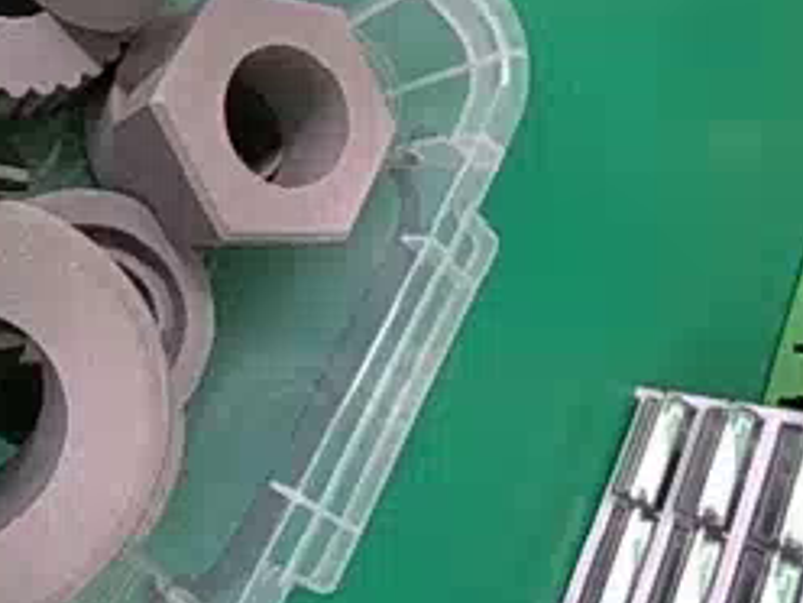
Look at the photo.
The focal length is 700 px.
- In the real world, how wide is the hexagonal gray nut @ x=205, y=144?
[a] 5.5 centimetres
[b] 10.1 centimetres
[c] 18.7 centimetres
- [b] 10.1 centimetres
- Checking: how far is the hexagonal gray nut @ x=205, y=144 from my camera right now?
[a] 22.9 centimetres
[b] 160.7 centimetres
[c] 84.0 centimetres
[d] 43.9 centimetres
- [a] 22.9 centimetres
